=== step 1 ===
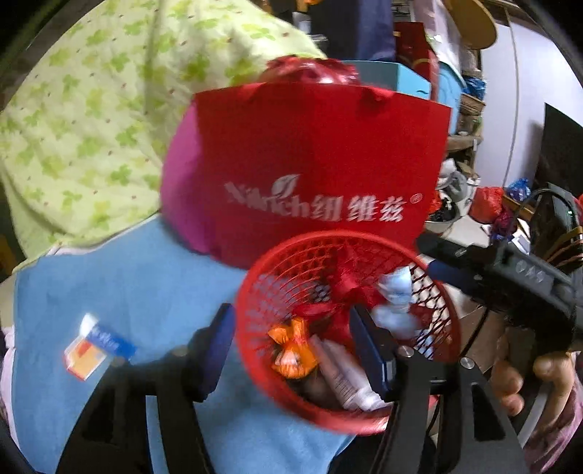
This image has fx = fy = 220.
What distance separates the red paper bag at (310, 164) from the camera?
Approximately 22.9 cm.
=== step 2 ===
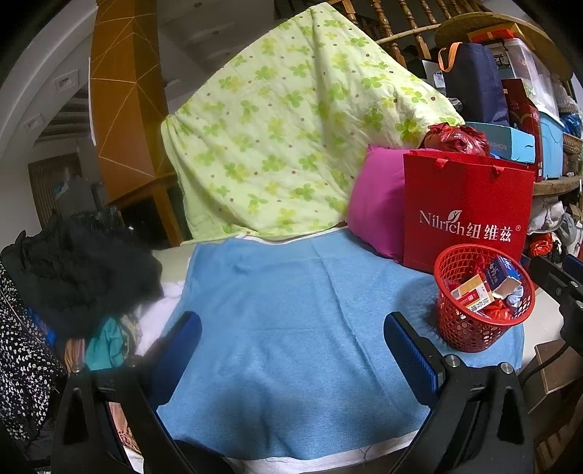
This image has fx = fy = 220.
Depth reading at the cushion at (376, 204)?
It's about 66.7 cm away.
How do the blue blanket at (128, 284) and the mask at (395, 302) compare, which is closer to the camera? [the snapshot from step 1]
It looks like the mask is nearer.
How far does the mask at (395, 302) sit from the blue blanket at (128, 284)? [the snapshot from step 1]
Roughly 50.8 cm in a straight line.
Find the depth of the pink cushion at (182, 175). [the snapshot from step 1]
Around 41.1 cm.
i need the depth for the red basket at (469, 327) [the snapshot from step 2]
Its depth is about 26.7 cm.
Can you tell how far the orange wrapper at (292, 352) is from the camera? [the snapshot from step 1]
Looks like 23.2 cm.
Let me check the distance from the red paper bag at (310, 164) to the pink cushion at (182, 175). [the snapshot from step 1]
I'd say 31.3 cm.
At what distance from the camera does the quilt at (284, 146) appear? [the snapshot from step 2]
Roughly 110.1 cm.
